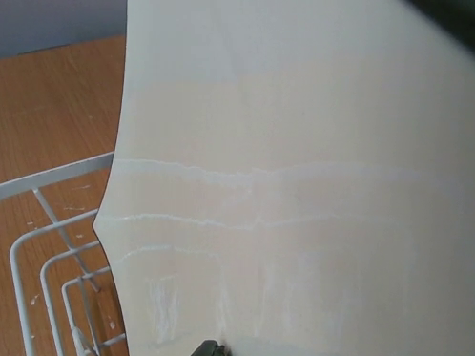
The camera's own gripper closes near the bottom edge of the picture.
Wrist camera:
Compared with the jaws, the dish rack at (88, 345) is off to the left.
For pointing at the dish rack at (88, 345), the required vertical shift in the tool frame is down.
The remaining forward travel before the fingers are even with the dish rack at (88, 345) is 13 centimeters.
